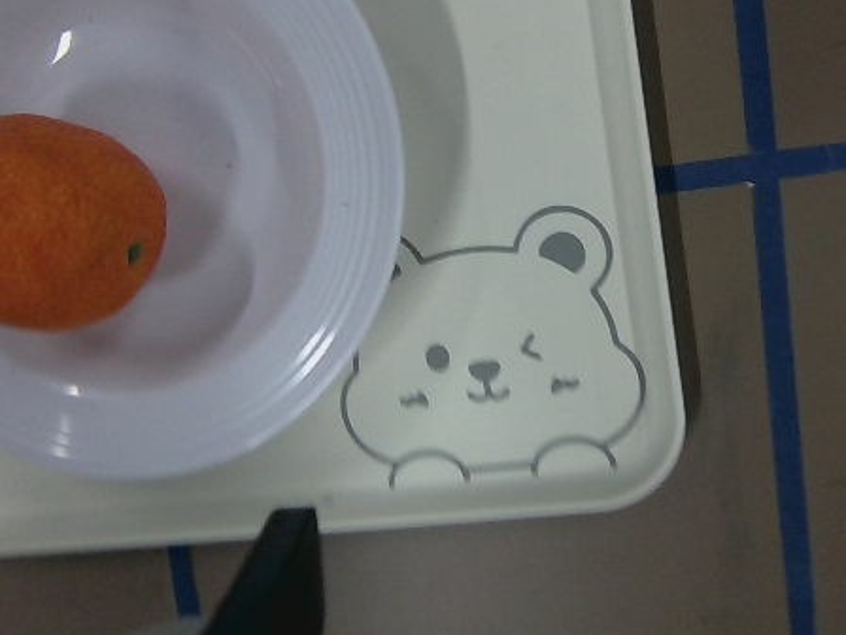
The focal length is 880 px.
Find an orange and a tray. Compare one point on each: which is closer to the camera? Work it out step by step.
Orange: pixel (36, 214), depth ~ 26.3 cm
Tray: pixel (510, 388), depth ~ 32.5 cm
Depths: 26.3 < 32.5
Closer to the camera: orange
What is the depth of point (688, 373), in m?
0.317
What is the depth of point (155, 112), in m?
0.321
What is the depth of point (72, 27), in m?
0.314
